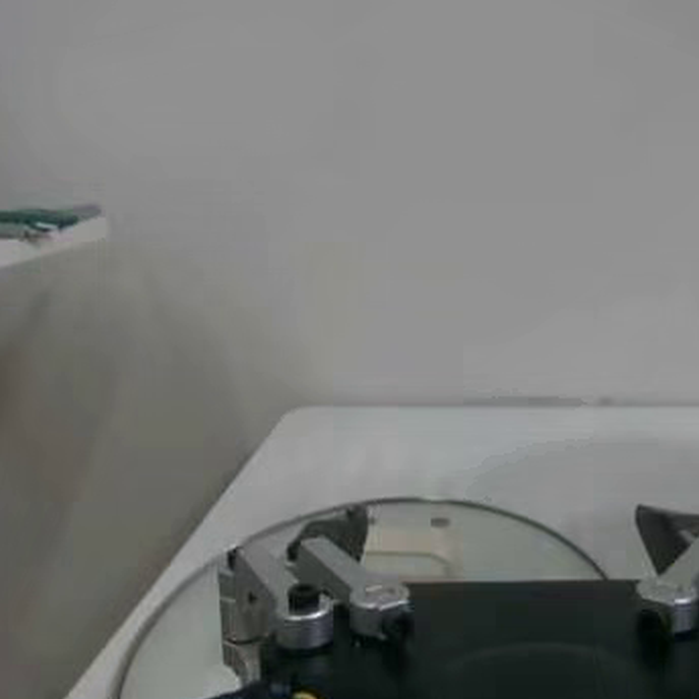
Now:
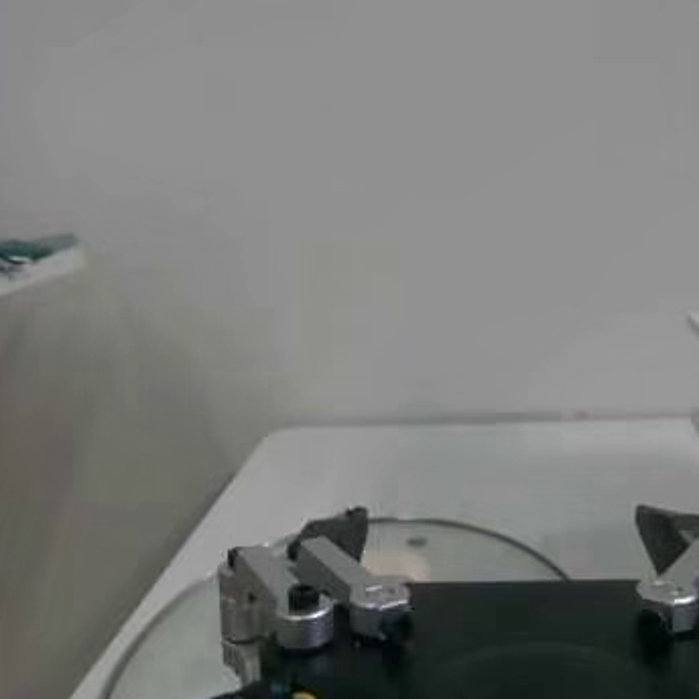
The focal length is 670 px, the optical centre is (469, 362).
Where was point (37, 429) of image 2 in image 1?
[58, 402]
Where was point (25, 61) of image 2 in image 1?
[52, 29]
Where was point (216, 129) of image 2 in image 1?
[242, 100]
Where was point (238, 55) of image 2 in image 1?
[266, 25]
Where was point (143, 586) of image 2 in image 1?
[160, 561]
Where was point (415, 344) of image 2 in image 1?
[438, 324]
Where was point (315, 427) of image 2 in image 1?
[336, 406]
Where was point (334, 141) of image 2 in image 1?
[361, 114]
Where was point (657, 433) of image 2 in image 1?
[683, 420]
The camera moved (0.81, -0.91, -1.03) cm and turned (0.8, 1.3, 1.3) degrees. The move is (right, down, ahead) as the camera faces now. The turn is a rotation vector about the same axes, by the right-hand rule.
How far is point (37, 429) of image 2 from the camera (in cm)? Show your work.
Same point in image 1: (58, 402)
Lens distortion: small
With the camera's turn undone = (58, 402) rotated by (-0.8, -1.3, -1.3) degrees = (37, 422)
Disparity in y = 422 − 429 = -7 px, too small to triangulate
Estimated depth ≈ 71.2 cm
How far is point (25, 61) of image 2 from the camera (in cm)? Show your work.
Same point in image 1: (52, 29)
Lens distortion: too large to triangulate
Estimated depth ≈ 59.0 cm
